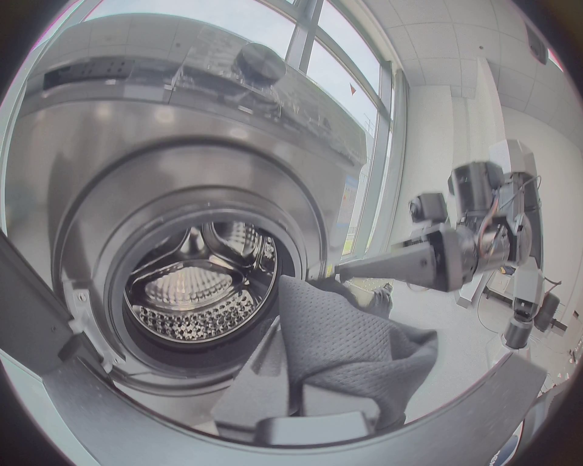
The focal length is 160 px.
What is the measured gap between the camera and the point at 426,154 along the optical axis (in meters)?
1.462

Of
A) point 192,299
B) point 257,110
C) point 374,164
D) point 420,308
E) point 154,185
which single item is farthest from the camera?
point 374,164

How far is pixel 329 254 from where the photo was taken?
36.0cm

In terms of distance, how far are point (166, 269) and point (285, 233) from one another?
15.04 inches

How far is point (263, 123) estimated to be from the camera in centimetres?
16.6

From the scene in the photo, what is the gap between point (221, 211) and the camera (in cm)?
16.7

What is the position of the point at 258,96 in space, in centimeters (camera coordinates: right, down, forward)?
(-3.9, -15.6, 14.6)

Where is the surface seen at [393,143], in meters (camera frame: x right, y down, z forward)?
(1.240, -1.080, 1.560)

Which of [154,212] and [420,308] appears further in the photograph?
[420,308]

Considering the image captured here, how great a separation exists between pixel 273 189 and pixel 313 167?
0.268ft

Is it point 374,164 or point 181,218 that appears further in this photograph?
point 374,164

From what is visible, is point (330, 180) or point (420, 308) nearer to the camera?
point (330, 180)

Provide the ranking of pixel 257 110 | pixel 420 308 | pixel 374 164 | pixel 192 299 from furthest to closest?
pixel 374 164 → pixel 420 308 → pixel 192 299 → pixel 257 110

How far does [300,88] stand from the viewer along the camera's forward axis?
0.559 ft

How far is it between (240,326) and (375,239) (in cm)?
196.0

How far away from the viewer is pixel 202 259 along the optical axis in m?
0.430

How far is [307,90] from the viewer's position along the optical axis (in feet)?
0.583

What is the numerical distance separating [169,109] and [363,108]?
1829 mm

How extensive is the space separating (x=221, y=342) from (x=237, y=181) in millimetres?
343

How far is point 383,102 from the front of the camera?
1.385 metres

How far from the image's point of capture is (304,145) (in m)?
0.216

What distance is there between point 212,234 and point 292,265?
27.7 cm

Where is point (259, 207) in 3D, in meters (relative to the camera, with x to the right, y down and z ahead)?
(-0.044, -0.034, 0.213)
